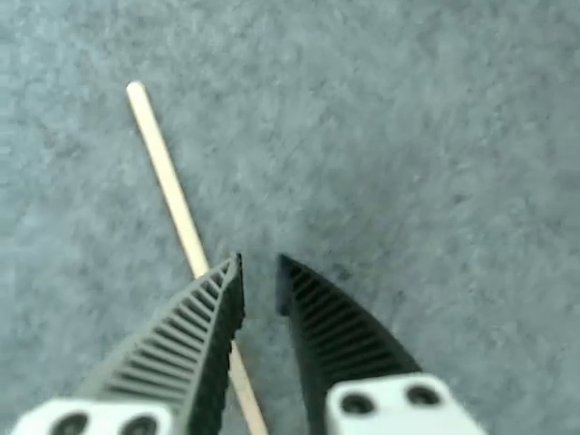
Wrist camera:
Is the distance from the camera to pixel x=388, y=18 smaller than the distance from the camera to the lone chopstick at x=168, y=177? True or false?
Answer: false
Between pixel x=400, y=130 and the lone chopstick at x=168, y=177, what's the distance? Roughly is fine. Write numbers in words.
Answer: one hundred millimetres
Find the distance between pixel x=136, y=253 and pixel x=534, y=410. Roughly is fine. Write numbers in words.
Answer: one hundred ninety-six millimetres
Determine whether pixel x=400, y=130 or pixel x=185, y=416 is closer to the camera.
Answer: pixel x=185, y=416
